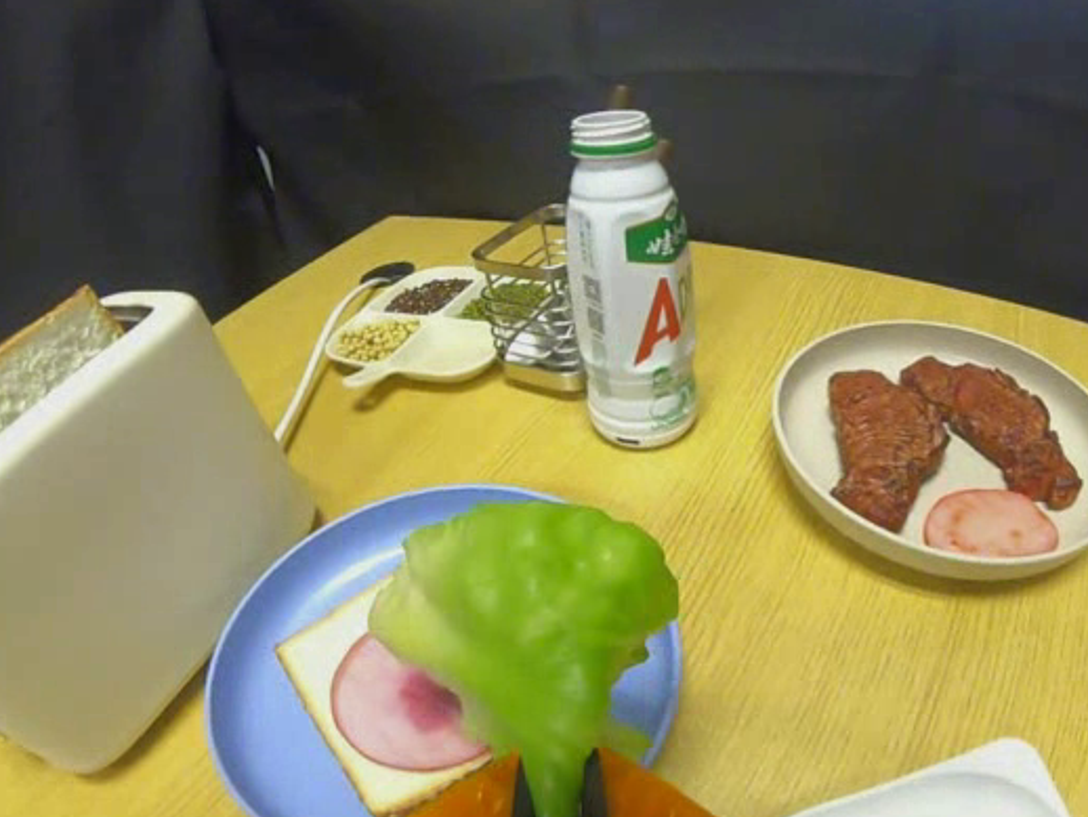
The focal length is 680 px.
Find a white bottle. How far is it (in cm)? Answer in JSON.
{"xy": [633, 276], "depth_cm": 30.5}
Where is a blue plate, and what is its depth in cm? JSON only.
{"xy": [293, 610], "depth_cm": 30.4}
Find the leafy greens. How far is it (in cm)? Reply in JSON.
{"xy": [526, 618], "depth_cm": 15.2}
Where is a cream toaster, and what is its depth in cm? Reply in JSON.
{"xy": [82, 534], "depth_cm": 22.4}
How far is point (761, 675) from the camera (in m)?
0.261
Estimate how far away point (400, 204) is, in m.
0.798
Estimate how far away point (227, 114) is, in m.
0.775
